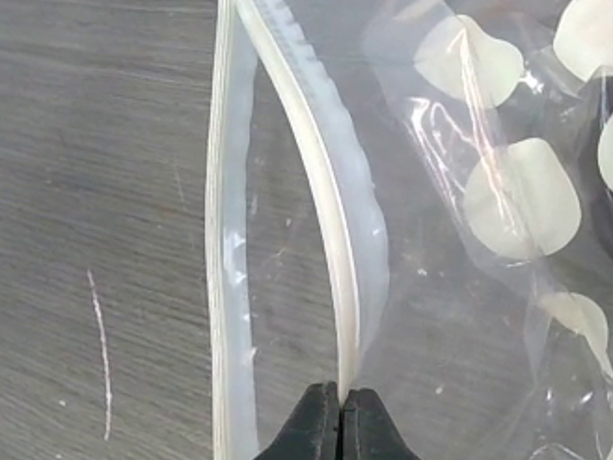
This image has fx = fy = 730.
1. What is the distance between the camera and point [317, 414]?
Approx. 12.2 centimetres.
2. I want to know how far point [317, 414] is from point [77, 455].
Approx. 21.8 centimetres.
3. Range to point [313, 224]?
Approx. 29.4 centimetres.
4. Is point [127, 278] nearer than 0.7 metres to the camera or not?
Yes.
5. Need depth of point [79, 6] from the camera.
Approx. 40.8 centimetres.
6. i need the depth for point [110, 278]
Approx. 33.3 centimetres.
